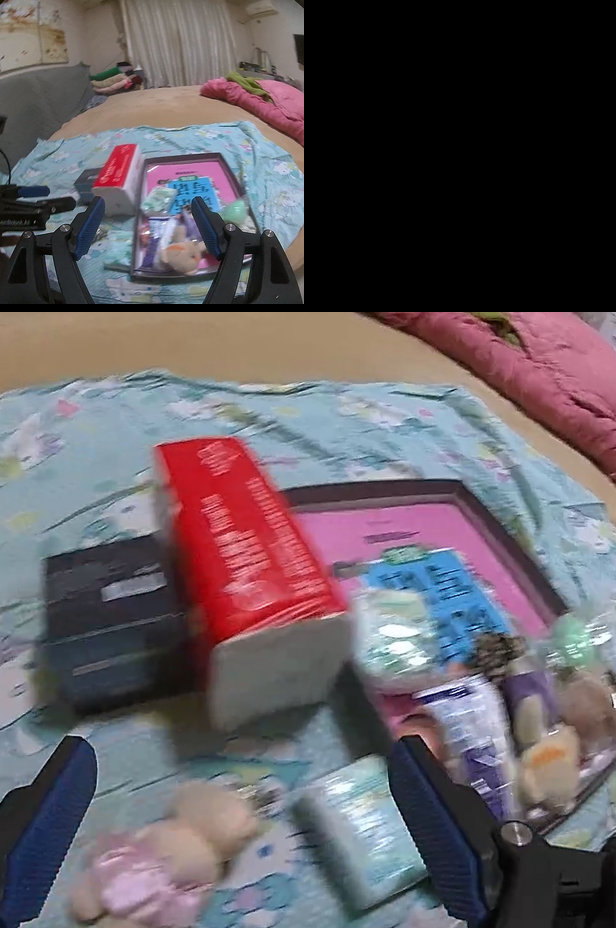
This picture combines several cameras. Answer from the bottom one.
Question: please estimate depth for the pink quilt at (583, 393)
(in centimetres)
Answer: 60.5 centimetres

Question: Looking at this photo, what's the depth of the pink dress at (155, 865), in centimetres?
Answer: 18.6 centimetres

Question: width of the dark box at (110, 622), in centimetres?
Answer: 7.9 centimetres

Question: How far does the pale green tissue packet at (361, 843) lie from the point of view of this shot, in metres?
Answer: 0.202 metres

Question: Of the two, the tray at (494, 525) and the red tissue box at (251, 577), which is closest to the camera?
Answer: The red tissue box

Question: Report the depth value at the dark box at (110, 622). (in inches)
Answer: 8.9 inches

